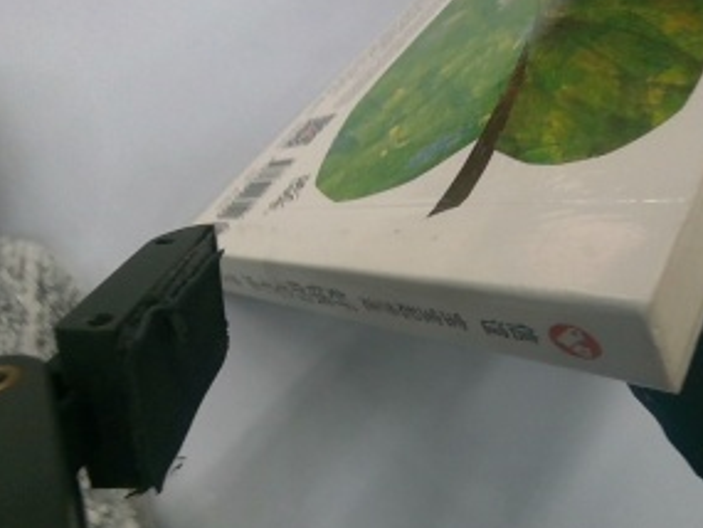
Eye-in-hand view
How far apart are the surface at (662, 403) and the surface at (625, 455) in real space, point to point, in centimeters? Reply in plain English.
The distance separating the surface at (662, 403) and the surface at (625, 455) is roughly 7.9 centimeters.

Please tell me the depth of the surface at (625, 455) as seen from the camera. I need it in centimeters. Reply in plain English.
The surface at (625, 455) appears at a camera distance of 14.5 centimeters.

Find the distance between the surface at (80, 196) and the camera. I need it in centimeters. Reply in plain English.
The surface at (80, 196) has a depth from the camera of 17.2 centimeters.

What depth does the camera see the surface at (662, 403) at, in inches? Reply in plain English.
The z-distance from the camera to the surface at (662, 403) is 3.1 inches.

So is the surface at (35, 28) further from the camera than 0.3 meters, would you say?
No.

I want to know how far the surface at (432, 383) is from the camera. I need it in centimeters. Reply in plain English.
The z-distance from the camera to the surface at (432, 383) is 15.2 centimeters.

